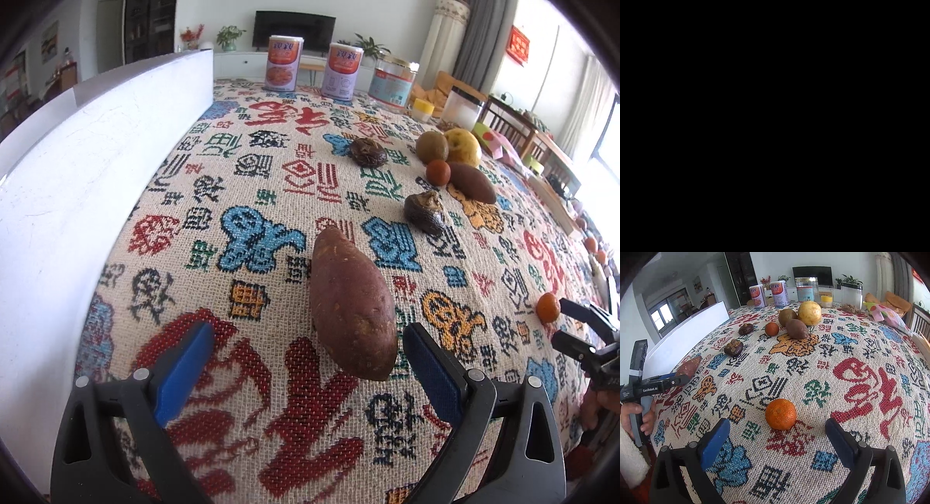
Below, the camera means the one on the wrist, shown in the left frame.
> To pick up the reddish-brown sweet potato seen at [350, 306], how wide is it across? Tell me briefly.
0.038 metres wide.
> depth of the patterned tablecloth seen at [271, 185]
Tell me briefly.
0.192 metres from the camera.
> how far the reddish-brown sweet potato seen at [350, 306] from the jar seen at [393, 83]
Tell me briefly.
About 0.469 metres, straight-line.
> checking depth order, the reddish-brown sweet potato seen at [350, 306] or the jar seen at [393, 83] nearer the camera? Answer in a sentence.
That's the reddish-brown sweet potato.
